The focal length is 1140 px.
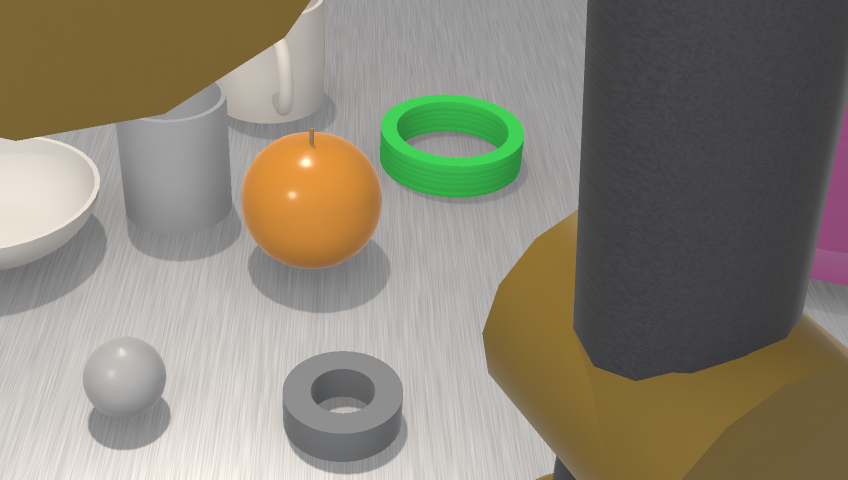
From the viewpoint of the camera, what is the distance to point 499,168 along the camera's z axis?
2.451 feet

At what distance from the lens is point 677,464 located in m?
0.338

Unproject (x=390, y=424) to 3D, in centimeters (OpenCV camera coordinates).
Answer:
(-1.6, 8.9, 55.3)

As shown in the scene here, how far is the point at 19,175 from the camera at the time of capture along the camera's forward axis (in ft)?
2.347

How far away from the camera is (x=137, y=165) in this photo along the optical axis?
67.3 centimetres

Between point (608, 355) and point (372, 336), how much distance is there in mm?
281

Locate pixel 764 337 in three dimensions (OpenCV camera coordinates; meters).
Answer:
(0.103, 0.029, 0.345)

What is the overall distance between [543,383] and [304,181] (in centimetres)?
27.4

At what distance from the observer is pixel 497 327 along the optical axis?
1.348ft

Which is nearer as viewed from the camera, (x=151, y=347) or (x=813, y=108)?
(x=813, y=108)

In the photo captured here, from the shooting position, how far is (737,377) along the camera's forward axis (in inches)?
13.43

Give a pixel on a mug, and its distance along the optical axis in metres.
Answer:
(178, 165), 0.670 metres

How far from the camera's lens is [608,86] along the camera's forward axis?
0.307m

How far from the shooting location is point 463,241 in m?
0.707

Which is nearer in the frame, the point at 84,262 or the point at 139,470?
the point at 139,470

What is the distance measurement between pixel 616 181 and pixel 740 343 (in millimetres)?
66

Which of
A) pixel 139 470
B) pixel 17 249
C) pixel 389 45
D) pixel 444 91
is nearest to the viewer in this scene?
pixel 139 470
